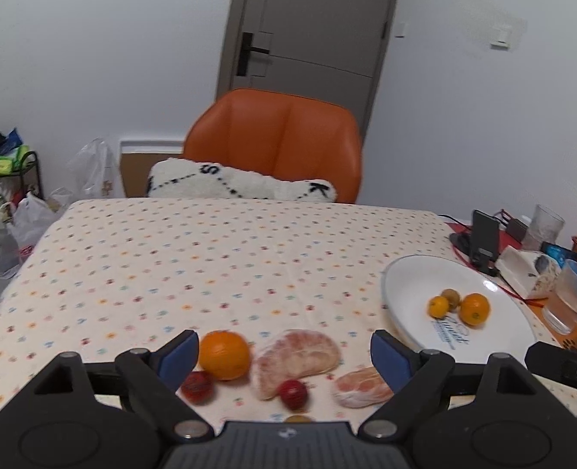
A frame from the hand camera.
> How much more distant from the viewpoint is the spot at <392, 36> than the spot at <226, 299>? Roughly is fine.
Around 119 cm.
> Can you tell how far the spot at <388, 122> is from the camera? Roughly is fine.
Around 162 cm.
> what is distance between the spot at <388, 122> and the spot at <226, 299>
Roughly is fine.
Around 158 cm.
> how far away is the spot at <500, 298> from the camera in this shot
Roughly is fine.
Around 35 cm.
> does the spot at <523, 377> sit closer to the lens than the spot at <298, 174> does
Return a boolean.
True
